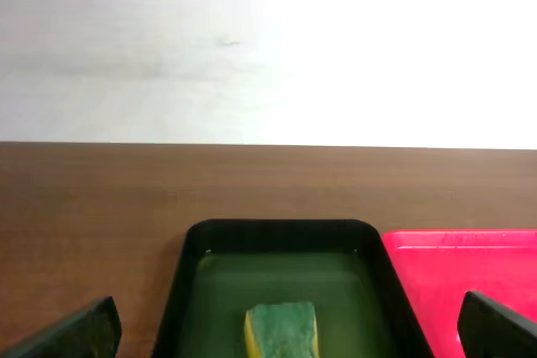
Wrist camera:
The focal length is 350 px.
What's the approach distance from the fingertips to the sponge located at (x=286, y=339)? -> about 10.7 centimeters
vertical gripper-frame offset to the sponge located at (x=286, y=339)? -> down 13.5 centimeters
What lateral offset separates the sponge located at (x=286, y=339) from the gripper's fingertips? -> left 0.4 centimeters
